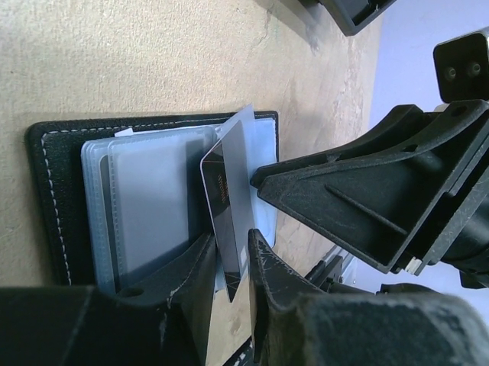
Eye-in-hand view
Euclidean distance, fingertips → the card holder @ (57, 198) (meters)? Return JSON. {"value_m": 0.081}
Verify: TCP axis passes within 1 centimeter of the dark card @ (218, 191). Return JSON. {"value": false}
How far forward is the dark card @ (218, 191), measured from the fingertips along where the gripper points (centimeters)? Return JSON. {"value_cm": 0.9}
